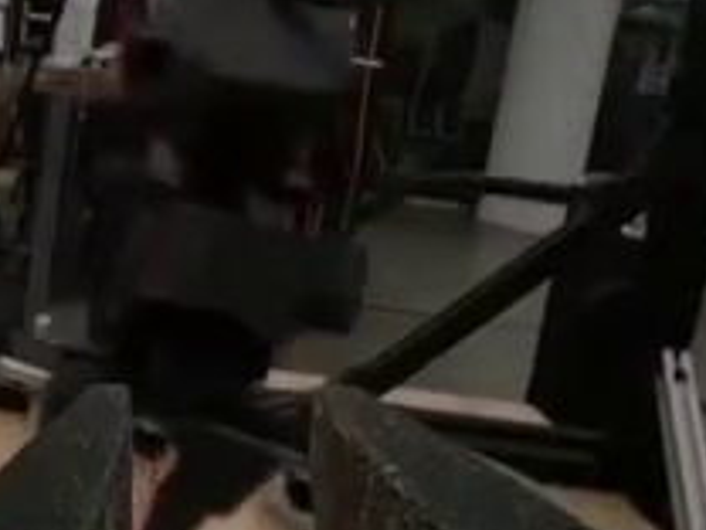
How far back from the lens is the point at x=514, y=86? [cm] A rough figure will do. 515 cm
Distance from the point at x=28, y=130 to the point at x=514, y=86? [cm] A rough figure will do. 292 cm
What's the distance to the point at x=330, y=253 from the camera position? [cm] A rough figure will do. 36 cm
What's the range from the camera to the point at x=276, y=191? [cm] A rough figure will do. 38 cm
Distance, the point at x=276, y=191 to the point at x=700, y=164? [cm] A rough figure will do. 49 cm
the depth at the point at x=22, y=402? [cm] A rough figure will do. 75 cm
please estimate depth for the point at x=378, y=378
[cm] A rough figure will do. 79 cm
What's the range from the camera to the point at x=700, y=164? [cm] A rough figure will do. 80 cm
